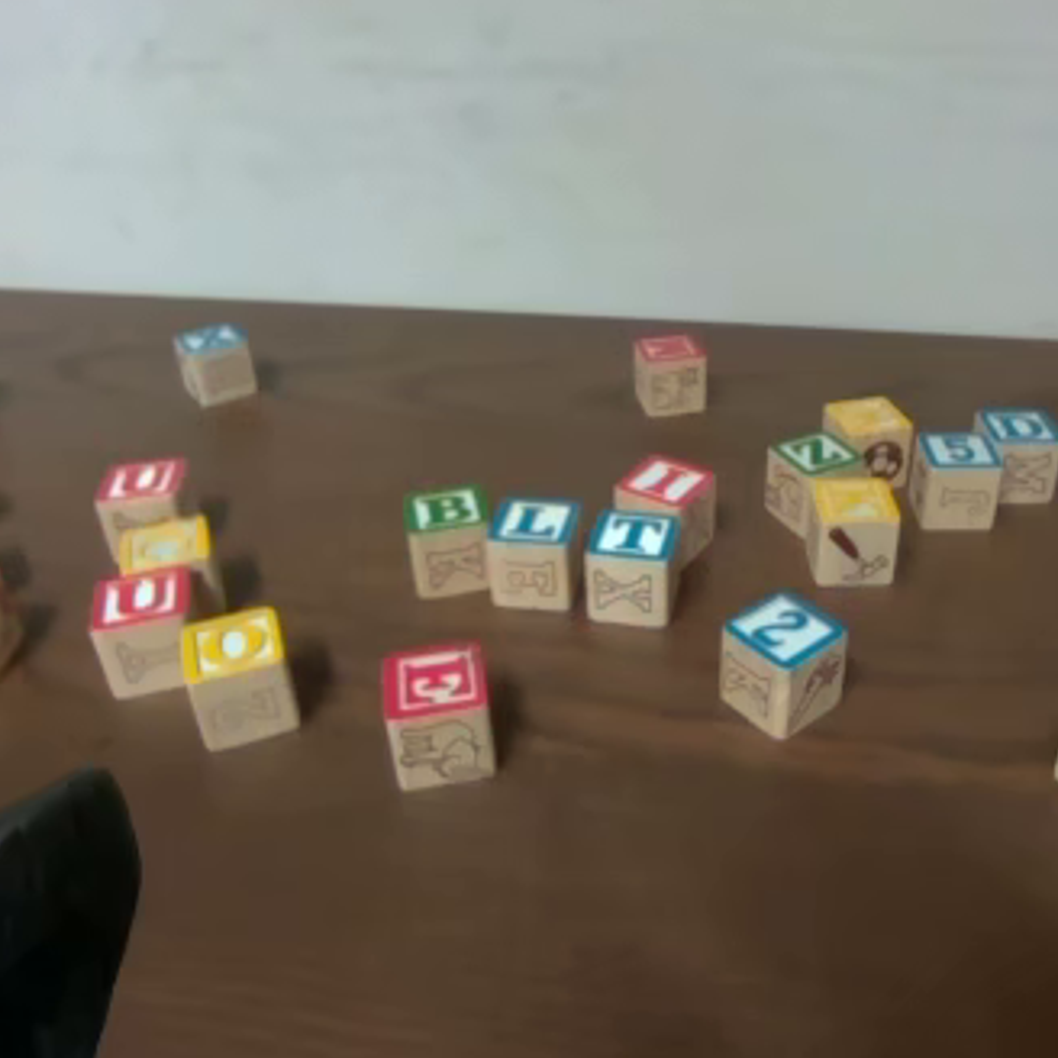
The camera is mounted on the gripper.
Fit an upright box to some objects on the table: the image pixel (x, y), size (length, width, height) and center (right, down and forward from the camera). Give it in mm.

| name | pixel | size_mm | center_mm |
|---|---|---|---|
| wooden alphabet block | [437, 701] | [30, 27, 32] | [-26, 59, 329] |
| wooden alphabet block | [782, 656] | [30, 29, 32] | [81, 47, 333] |

